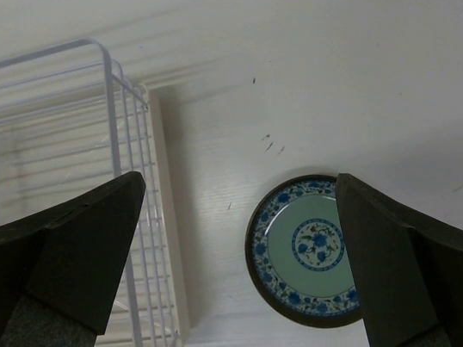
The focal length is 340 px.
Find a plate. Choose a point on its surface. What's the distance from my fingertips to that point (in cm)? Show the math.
Where the fingertips would meet: pixel (237, 181), depth ≈ 14.9 cm
Plate: pixel (296, 251), depth ≈ 35.7 cm
Ahead = object depth - fingertip depth = 35.7 - 14.9 = 20.8 cm
Right of the fingertips ≈ 5.4 cm
Down from the fingertips ≈ 10.2 cm
Straight-line distance = sqrt(ahead^2 + right^2 + down^2) = sqrt(20.8^2 + 5.4^2 + 10.2^2) = 23.8 cm
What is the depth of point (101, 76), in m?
0.423
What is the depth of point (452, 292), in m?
0.063
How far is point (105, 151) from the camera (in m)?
0.394
